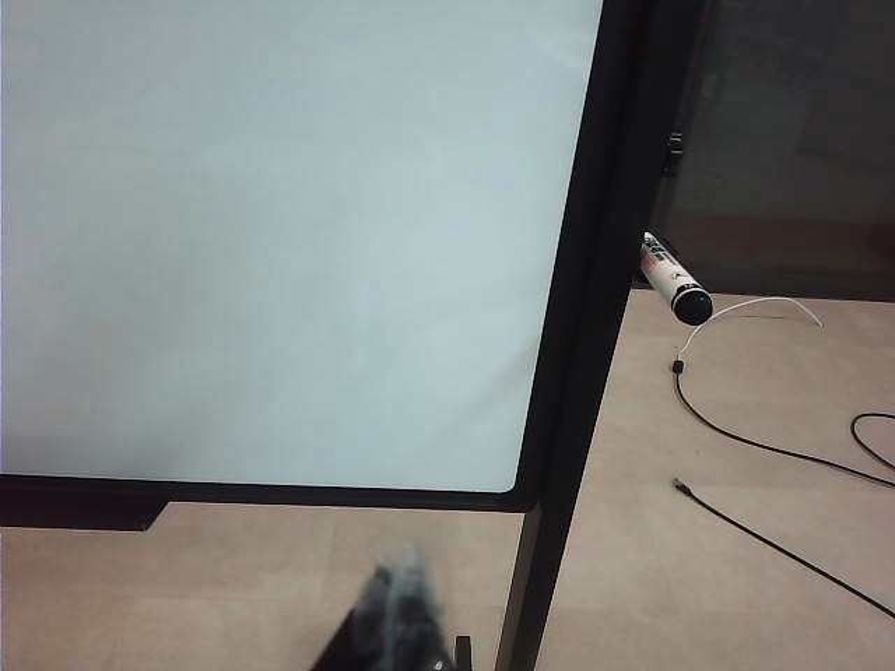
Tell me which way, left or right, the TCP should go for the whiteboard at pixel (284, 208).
I'd say left.
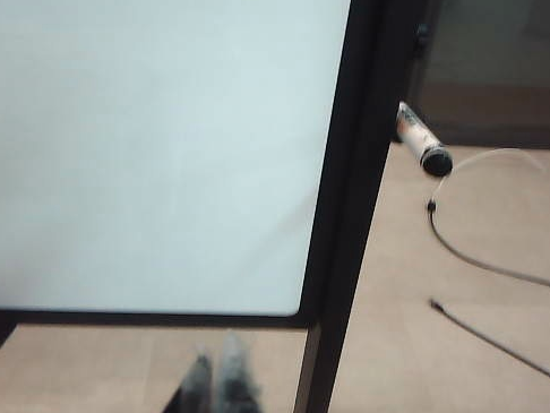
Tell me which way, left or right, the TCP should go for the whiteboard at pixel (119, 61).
I'd say left.
